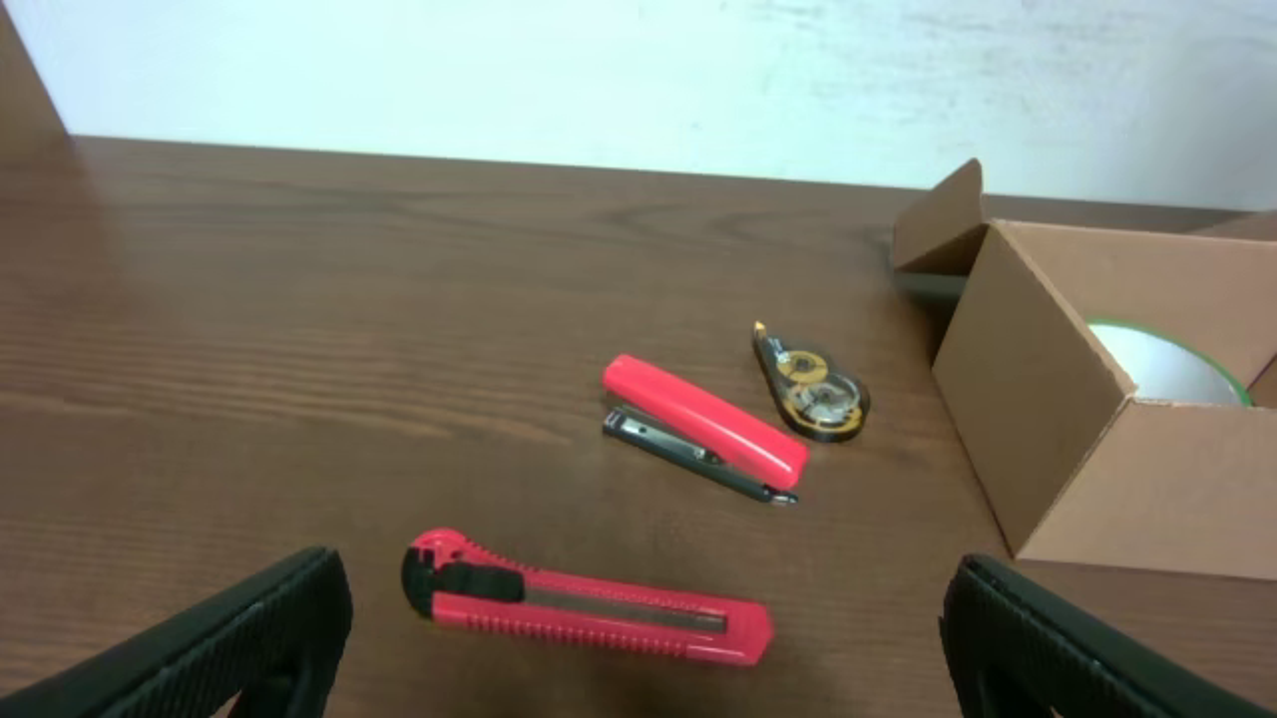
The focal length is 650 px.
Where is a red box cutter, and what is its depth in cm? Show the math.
Location: (471, 589)
Endpoints: (404, 566), (761, 652)
Apparent span = sqrt((761 - 404)**2 + (652 - 566)**2) = 367 px
True span ~ 14.0 cm
Distance from the camera = focal length * true span / apparent span = 650 * 14.0 / 367 = 24.8 cm
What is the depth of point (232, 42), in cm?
53.9
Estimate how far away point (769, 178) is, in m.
0.597
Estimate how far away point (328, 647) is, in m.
0.095
